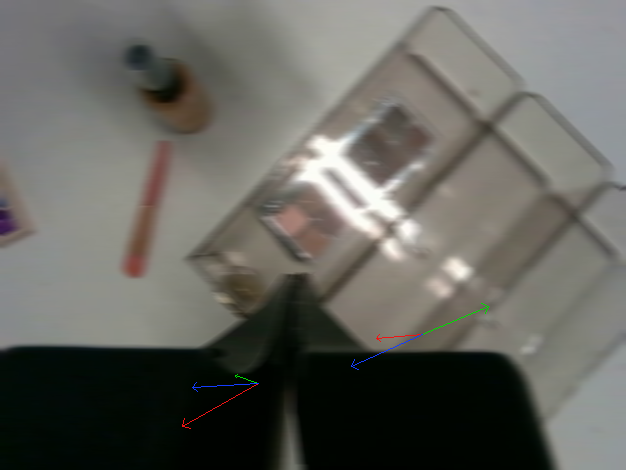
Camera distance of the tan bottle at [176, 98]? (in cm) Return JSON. {"value_cm": 24.3}
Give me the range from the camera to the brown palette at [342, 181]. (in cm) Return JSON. {"value_cm": 29.8}
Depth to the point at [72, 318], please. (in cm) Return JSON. {"value_cm": 29.6}
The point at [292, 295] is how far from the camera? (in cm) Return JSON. {"value_cm": 11.9}
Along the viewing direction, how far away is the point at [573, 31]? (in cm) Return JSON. {"value_cm": 30.3}
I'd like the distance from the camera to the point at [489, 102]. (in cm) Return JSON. {"value_cm": 30.1}
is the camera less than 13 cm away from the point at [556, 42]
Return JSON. {"value": false}
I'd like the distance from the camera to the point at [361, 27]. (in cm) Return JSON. {"value_cm": 29.8}
